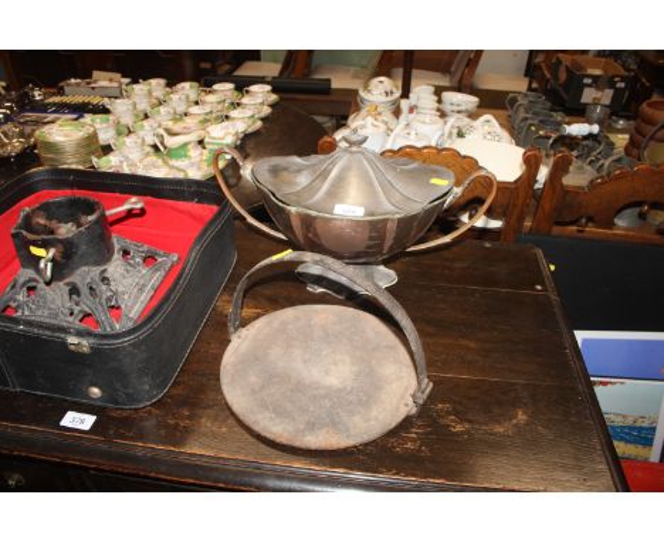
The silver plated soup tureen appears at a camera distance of 993 millimetres.
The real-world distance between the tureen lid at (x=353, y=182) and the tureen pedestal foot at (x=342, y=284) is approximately 231 millimetres.
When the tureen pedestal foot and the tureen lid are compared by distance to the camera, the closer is the tureen lid.
